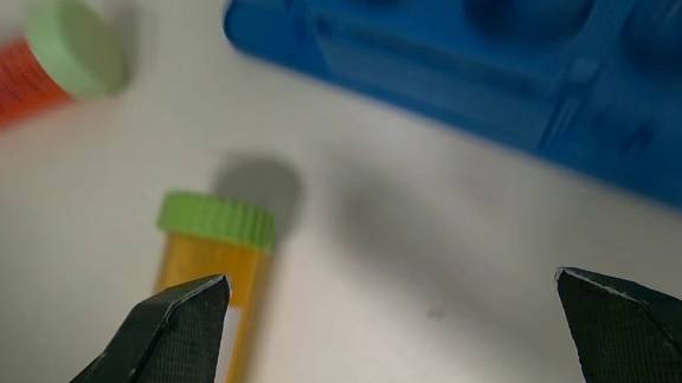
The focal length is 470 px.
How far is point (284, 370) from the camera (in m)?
0.156
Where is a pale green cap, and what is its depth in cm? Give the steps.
Location: (75, 47)
Edge pixels: (48, 74), (101, 20)
Size in pixels = √((101 - 48)² + (74 - 20)²) = 76 px
True size ≈ 2.7 cm
Distance = focal length · true size / size in pixels = 470 · 2.7 / 76 = 16.7 cm
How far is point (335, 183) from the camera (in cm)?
16.3
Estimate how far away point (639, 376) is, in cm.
7.3
